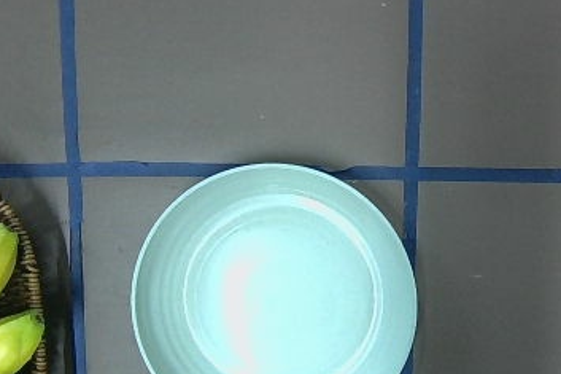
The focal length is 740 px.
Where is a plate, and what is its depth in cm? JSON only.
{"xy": [274, 288], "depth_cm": 52.9}
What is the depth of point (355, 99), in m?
0.518
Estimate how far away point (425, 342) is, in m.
0.542
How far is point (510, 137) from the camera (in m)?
0.523
